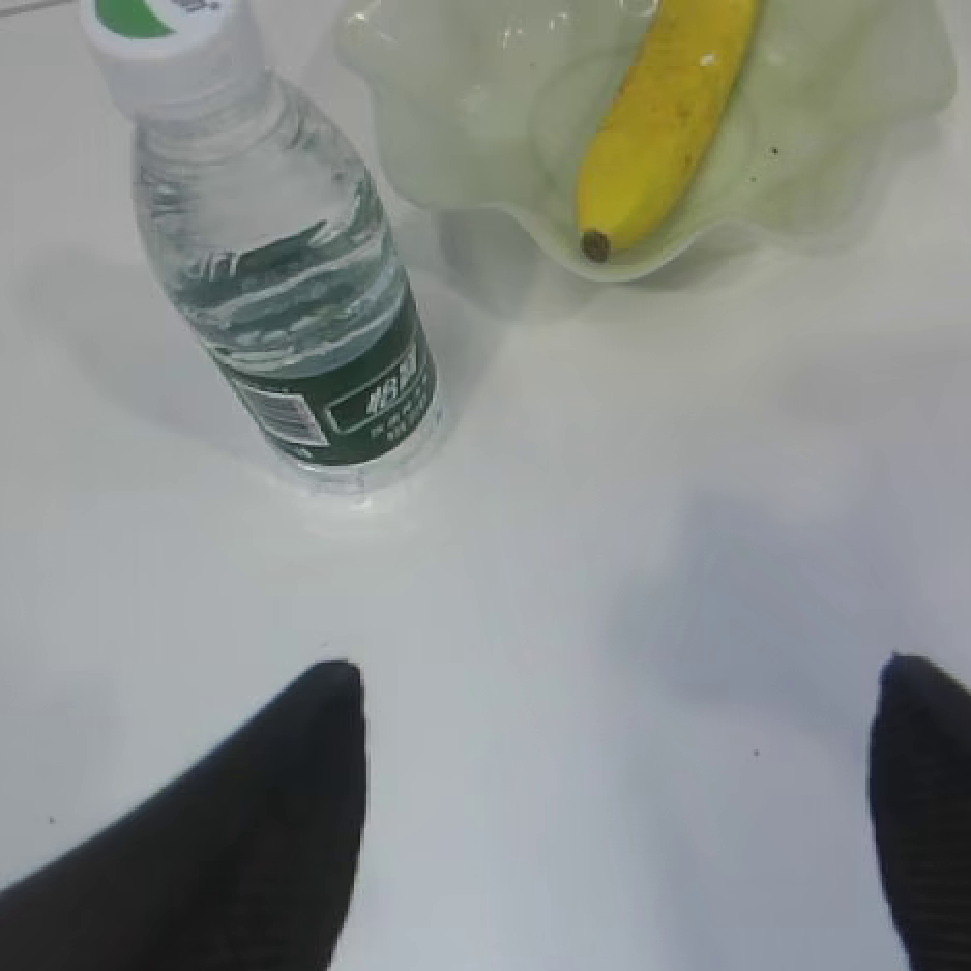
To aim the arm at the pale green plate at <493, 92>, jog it 47 millimetres left and 64 millimetres up.
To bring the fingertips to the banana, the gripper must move 14 millimetres right, 48 millimetres up and 277 millimetres forward.
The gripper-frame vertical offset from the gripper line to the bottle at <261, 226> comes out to 39 millimetres up.
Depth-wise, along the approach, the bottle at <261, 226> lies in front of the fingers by 135 millimetres.
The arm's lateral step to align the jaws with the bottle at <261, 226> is 80 millimetres left.
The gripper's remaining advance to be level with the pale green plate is 344 millimetres.
